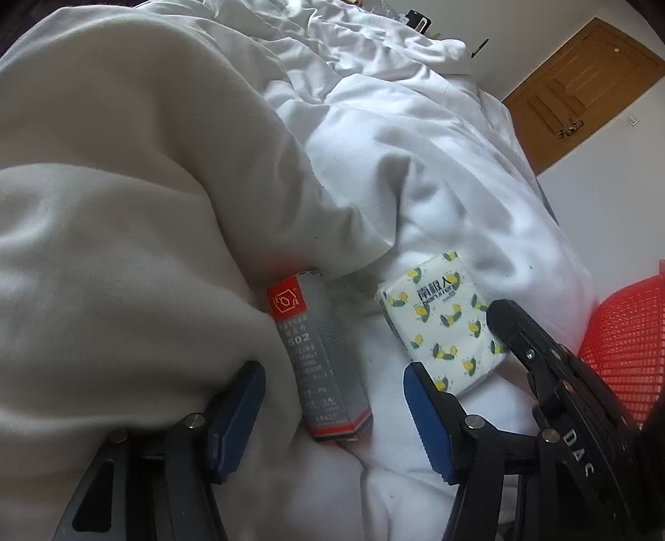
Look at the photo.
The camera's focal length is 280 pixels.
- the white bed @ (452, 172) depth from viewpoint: 177 mm
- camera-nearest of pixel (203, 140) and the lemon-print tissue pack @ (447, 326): pixel (203, 140)
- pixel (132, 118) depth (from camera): 77 mm
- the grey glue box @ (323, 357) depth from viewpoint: 131 mm
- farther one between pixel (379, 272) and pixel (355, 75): pixel (355, 75)
